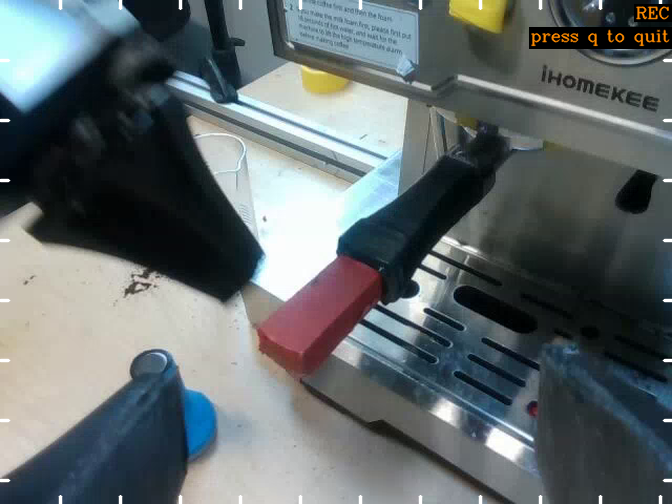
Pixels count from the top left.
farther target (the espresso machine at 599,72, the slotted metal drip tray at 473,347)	the slotted metal drip tray
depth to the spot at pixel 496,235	43.3 centimeters
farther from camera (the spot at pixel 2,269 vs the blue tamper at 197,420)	the spot at pixel 2,269
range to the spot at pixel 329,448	40.2 centimeters
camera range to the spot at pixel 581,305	40.3 centimeters
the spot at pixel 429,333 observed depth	39.6 centimeters
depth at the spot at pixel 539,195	39.2 centimeters
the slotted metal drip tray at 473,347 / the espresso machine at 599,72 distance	20.6 centimeters
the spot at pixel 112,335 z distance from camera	48.5 centimeters
